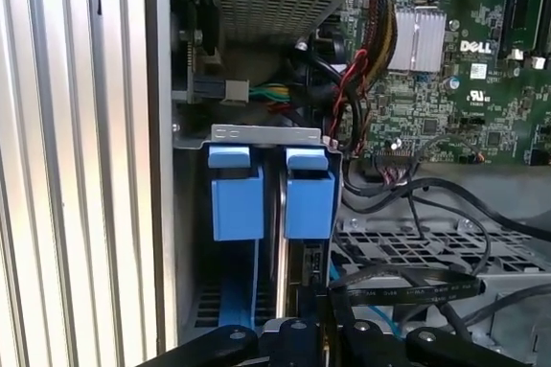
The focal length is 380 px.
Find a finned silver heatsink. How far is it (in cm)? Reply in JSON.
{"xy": [416, 39], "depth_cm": 28.0}
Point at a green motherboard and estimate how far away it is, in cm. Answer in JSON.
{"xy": [483, 66], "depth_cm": 29.7}
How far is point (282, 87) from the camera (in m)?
0.226
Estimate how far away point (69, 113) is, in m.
0.290
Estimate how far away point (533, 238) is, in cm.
29.3
